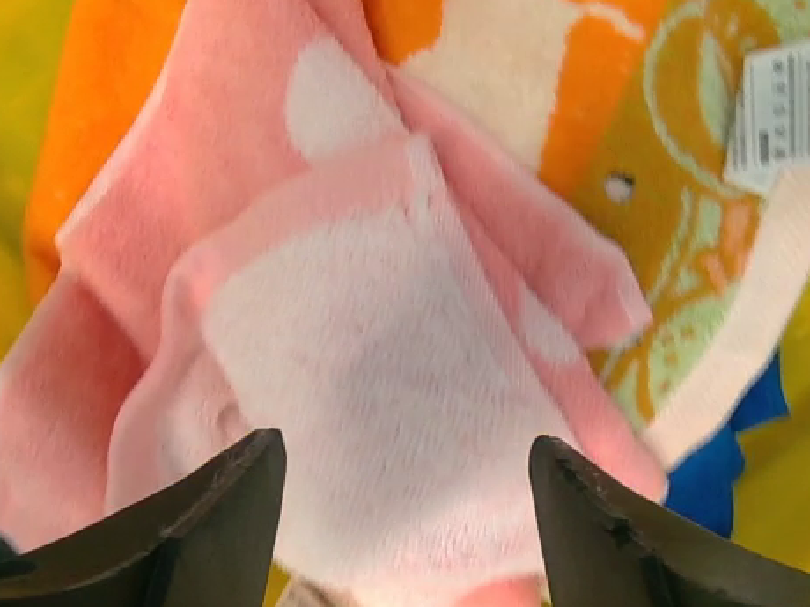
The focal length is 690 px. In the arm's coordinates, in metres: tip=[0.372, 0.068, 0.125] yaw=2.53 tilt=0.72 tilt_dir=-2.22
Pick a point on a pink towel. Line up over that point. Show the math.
Pink towel: at (330, 273)
Where the gripper would land: (403, 414)
Gap right in the picture ≈ -0.021 m
Gap up in the picture ≈ 0.038 m
Picture right, in the arm's axes = (cos(yaw), sin(yaw)) = (cos(2.53), sin(2.53)) = (-0.819, 0.574)
Picture up, in the arm's axes = (-sin(yaw), cos(yaw)) = (-0.574, -0.819)
Move = gap right × picture right + gap up × picture up = -0.021 × (-0.819, 0.574) + 0.038 × (-0.574, -0.819) = (-0.005, -0.043) m
New position = tip + move = (0.372, 0.068) + (-0.005, -0.043) = (0.367, 0.025) m
Length of the move = √((-0.005)² + (-0.043)²) = 0.043 m
Lined up before the move (within 0.02 m)? 0.043 ≥ 0.02, so no
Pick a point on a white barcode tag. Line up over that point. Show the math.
White barcode tag: at (791, 106)
Where the gripper would land: (403, 414)
Gap right in the picture ≈ 0.100 m
Gap up in the picture ≈ 0.084 m
Picture right, in the arm's axes = (cos(yaw), sin(yaw)) = (cos(2.53), sin(2.53)) = (-0.819, 0.574)
Picture up, in the arm's axes = (-sin(yaw), cos(yaw)) = (-0.574, -0.819)
Move = gap right × picture right + gap up × picture up = 0.100 × (-0.819, 0.574) + 0.084 × (-0.574, -0.819) = (-0.130, -0.011) m
New position = tip + move = (0.372, 0.068) + (-0.130, -0.011) = (0.242, 0.057) m
Length of the move = √((-0.130)² + (-0.011)²) = 0.130 m
Lined up before the move (within 0.02 m)? 0.130 ≥ 0.02, so no
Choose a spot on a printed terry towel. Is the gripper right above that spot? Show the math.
Printed terry towel: at (592, 51)
Where the gripper would land: (403, 414)
Gap right in the picture ≈ 0.047 m
Gap up in the picture ≈ 0.097 m
Picture right, in the arm's axes = (cos(yaw), sin(yaw)) = (cos(2.53), sin(2.53)) = (-0.819, 0.574)
Picture up, in the arm's axes = (-sin(yaw), cos(yaw)) = (-0.574, -0.819)
Move = gap right × picture right + gap up × picture up = 0.047 × (-0.819, 0.574) + 0.097 × (-0.574, -0.819) = (-0.094, -0.052) m
New position = tip + move = (0.372, 0.068) + (-0.094, -0.052) = (0.278, 0.016) m
Length of the move = √((-0.094)² + (-0.052)²) = 0.107 m
Lined up (within 0.02 m)? 0.107 ≥ 0.02, so no
